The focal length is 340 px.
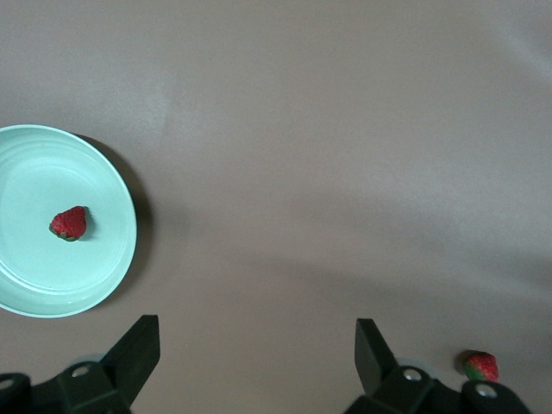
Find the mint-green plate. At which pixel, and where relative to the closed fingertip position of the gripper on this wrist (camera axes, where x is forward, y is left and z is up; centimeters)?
(121, 259), offset (18.9, 15.7, 1.1)

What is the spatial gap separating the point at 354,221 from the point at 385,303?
0.101 m

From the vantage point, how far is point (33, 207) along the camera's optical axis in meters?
0.354

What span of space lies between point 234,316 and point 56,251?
20.5cm

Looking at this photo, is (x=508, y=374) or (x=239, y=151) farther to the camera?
(x=508, y=374)

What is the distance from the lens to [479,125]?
1.136 ft

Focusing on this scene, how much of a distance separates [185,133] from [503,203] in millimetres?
348

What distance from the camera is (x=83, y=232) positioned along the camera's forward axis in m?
0.348

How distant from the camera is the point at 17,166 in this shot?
346 mm

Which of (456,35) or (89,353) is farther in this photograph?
(89,353)

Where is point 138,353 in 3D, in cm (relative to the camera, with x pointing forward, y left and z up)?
(12.8, 5.4, -5.5)

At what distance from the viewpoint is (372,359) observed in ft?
0.400

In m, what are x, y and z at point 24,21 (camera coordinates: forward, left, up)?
(0.332, 0.254, 0.188)

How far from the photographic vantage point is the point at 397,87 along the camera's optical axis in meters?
0.341

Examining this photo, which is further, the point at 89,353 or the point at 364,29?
the point at 89,353

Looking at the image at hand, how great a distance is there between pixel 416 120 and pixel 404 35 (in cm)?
8.5

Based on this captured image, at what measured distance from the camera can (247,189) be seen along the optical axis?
1.168ft

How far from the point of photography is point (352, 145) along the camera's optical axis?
35.0 centimetres
